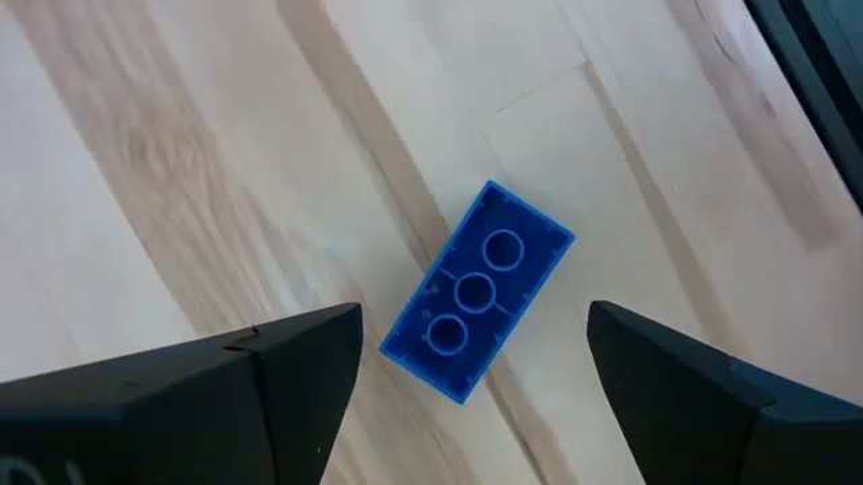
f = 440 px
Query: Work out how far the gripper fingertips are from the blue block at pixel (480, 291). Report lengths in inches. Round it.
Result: Around 1 inch, I'd say.
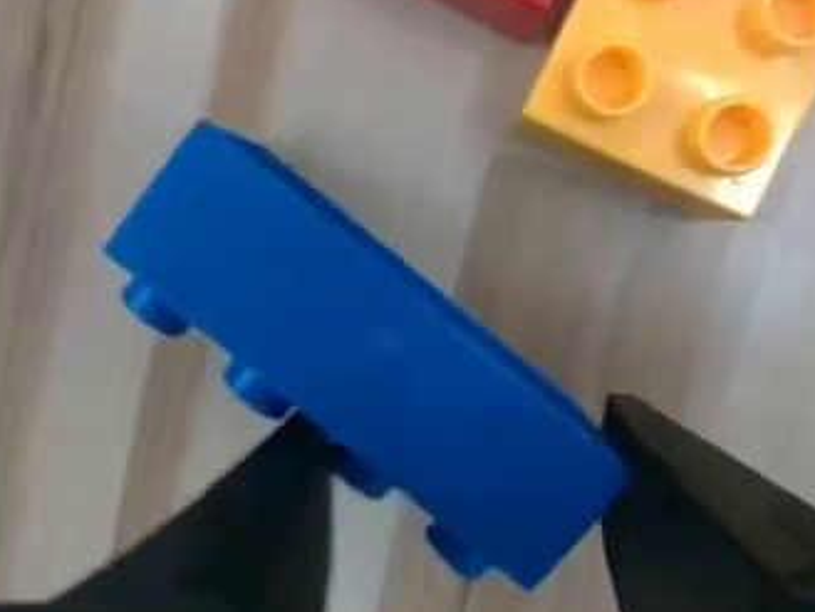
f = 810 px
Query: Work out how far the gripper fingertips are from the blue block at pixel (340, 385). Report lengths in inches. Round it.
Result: Around 1 inch, I'd say.
